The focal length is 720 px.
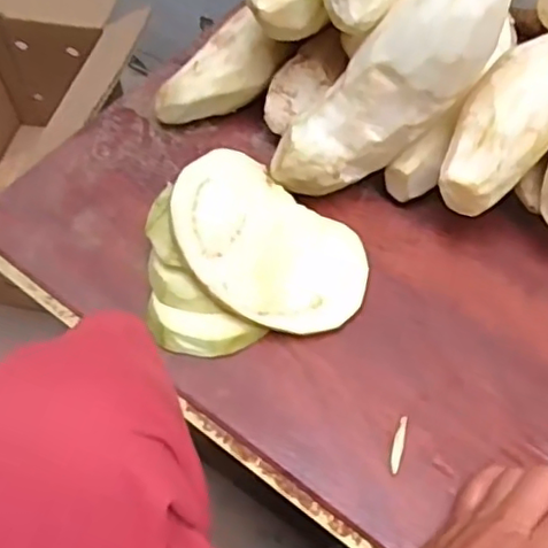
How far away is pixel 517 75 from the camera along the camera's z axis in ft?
1.508

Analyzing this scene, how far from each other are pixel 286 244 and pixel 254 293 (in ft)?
0.138

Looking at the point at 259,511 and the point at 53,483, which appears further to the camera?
the point at 259,511

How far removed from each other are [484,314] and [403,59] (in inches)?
6.85

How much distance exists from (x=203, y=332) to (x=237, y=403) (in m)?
0.050

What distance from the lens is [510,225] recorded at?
51.7 centimetres

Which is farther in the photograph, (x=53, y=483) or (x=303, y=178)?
(x=303, y=178)

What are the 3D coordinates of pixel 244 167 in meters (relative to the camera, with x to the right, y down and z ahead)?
(-0.020, -0.071, 0.480)

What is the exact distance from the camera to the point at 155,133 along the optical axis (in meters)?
0.555

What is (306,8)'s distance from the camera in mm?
470

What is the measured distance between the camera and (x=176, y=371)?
1.531 feet

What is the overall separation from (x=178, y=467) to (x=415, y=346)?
0.212 m

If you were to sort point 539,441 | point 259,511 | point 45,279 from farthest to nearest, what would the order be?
point 259,511 > point 45,279 > point 539,441

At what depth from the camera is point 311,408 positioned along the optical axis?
444mm

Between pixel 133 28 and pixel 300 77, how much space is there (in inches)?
9.81

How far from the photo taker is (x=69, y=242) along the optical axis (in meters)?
0.502

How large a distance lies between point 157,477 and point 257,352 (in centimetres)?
18.1

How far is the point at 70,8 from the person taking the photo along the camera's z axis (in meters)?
0.779

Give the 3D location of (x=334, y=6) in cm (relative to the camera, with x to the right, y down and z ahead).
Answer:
(3.8, -16.6, 45.1)

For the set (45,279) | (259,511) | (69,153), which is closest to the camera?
(45,279)

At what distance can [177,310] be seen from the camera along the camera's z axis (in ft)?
1.522

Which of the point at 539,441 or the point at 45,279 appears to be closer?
the point at 539,441

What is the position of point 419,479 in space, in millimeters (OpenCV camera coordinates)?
(88, 124, 425)
